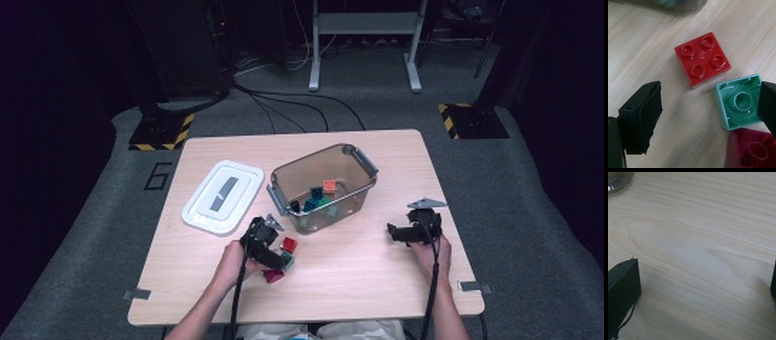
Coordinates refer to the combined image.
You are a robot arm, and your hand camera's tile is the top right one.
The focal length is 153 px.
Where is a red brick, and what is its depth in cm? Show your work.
Pixel: (702, 59)
Endpoints: (683, 68), (722, 49)
Apparent span = sqrt((722 - 683)**2 + (68 - 49)**2) = 43 px
Real span ~ 3.2 cm
Depth = focal length * real span / apparent span = 153 * 3.2 / 43 = 11.4 cm
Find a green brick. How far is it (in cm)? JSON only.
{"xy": [739, 102], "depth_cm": 10.1}
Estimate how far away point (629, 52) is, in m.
0.13
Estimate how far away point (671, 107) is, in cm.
12.1
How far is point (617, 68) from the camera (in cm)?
12.5
